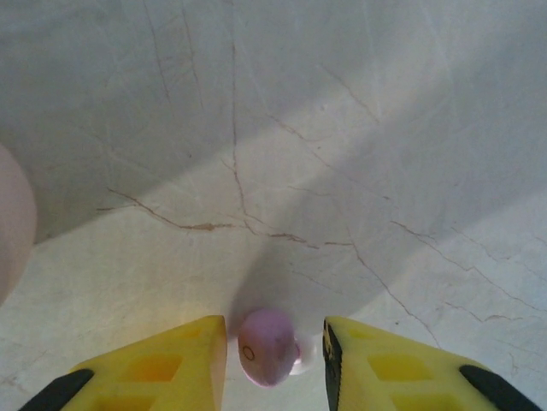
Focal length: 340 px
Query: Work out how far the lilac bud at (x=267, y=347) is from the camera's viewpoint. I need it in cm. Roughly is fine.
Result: 9 centimetres
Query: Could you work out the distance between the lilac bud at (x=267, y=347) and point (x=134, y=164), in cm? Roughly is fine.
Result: 6 centimetres
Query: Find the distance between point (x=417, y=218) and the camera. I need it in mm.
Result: 110 millimetres
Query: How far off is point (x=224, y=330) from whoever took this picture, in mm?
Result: 88 millimetres
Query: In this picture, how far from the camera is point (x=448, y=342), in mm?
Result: 141 millimetres
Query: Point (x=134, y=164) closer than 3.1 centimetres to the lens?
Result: no
